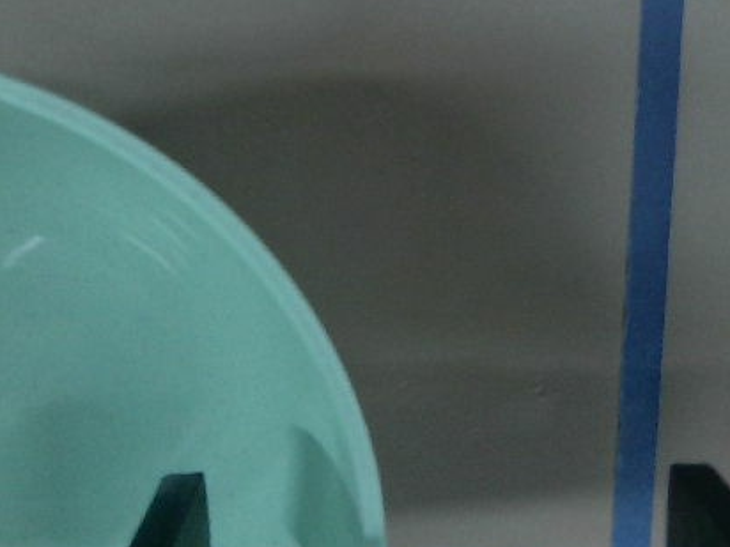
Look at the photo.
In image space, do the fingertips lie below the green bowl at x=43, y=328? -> Yes.
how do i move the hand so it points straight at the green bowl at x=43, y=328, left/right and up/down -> Left: 0.082 m, up: 0.028 m.
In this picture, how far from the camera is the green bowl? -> 0.176 m.
